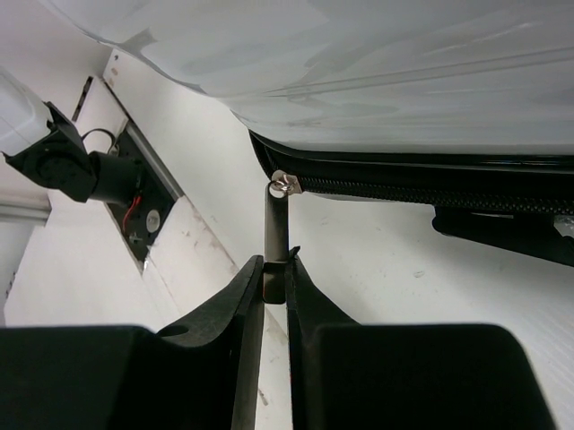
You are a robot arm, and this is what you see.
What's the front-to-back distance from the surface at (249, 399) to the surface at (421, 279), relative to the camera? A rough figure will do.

14 centimetres

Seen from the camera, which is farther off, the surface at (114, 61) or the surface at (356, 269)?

the surface at (114, 61)

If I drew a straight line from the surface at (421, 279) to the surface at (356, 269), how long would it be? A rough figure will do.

5 centimetres

